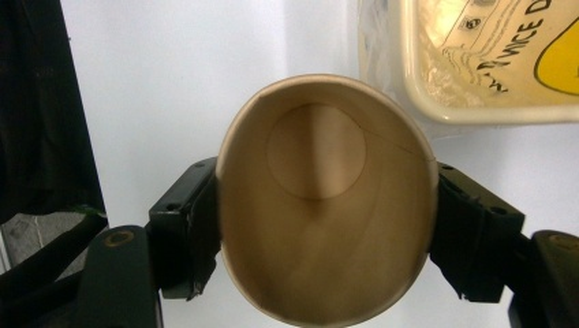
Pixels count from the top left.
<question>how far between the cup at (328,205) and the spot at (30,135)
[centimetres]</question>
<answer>~30.7 cm</answer>
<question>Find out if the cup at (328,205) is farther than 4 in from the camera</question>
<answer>yep</answer>
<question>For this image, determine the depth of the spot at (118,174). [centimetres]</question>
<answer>~31.1 cm</answer>
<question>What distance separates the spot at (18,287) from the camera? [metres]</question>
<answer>~0.370 m</answer>
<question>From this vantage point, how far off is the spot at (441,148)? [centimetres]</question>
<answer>~29.2 cm</answer>
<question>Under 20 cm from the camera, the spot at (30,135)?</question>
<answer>nope</answer>
